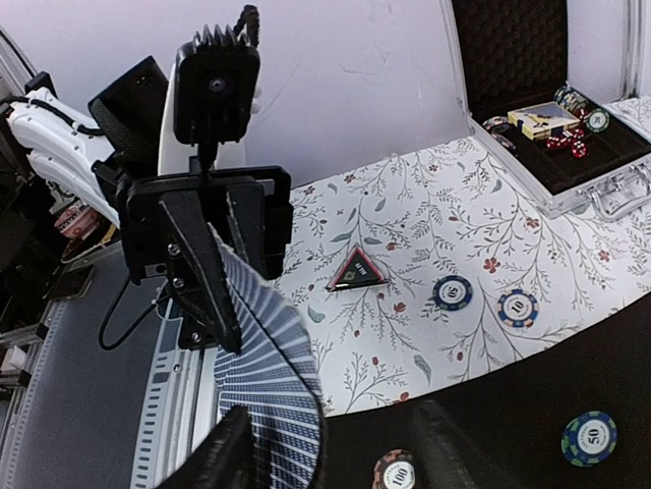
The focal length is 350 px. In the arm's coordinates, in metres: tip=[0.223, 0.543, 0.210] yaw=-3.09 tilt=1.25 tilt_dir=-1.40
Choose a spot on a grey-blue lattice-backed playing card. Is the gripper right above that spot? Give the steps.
Grey-blue lattice-backed playing card: pixel (272, 379)
Spot straight below the gripper: (331, 419)
Gap right in the image ≈ -0.009 m
Gap up in the image ≈ 0.005 m
Image right, in the arm's axes = (cos(yaw), sin(yaw)) = (cos(-3.09), sin(-3.09)) = (-0.999, -0.052)
Image up, in the arm's axes = (-sin(yaw), cos(yaw)) = (0.052, -0.999)
Move = gap right · image right + gap up · image up = -0.009 · (-0.999, -0.052) + 0.005 · (0.052, -0.999) = (0.009, -0.005) m
Target = tip + move = (0.223, 0.543) + (0.009, -0.005) = (0.232, 0.538) m
Distance to move = √(0.009² + (-0.005)²) = 0.010 m
Lined up (within 0.02 m)? 0.010 < 0.02, so yes
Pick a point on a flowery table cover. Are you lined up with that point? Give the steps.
Flowery table cover: pixel (434, 213)
Spot straight below the gripper: (331, 419)
Gap right in the image ≈ 0.067 m
Gap up in the image ≈ 0.278 m
Image right, in the arm's axes = (cos(yaw), sin(yaw)) = (cos(-3.09), sin(-3.09)) = (-0.999, -0.052)
Image up, in the arm's axes = (-sin(yaw), cos(yaw)) = (0.052, -0.999)
Move = gap right · image right + gap up · image up = 0.067 · (-0.999, -0.052) + 0.278 · (0.052, -0.999) = (-0.052, -0.281) m
Target = tip + move = (0.223, 0.543) + (-0.052, -0.281) = (0.171, 0.262) m
Distance to move = √((-0.052)² + (-0.281)²) = 0.286 m
Lined up (within 0.02 m)? 0.286 ≥ 0.02, so no
